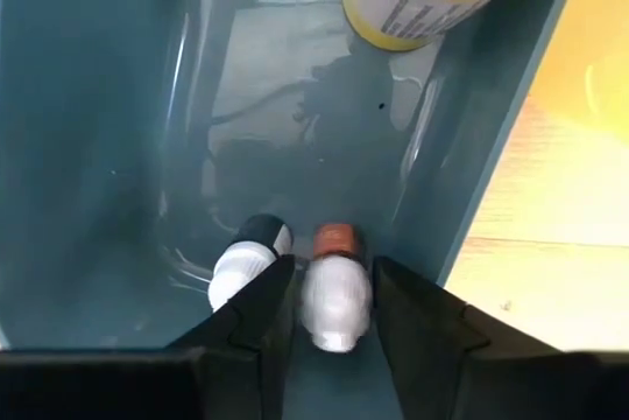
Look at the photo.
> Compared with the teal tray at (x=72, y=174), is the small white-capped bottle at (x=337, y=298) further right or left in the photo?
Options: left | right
right
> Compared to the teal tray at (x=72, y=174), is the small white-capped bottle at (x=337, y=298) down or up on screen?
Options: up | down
down
